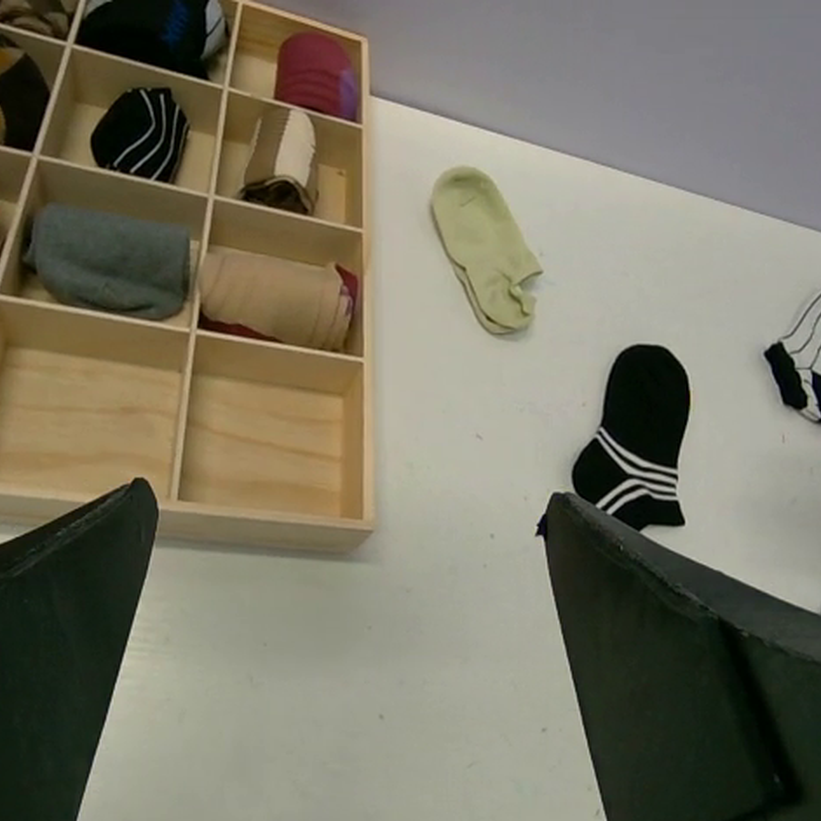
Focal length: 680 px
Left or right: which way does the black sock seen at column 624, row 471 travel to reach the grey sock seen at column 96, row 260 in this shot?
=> Left.
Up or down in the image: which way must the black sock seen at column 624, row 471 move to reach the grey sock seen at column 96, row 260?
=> Up.
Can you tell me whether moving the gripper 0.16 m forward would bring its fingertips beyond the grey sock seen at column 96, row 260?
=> No.
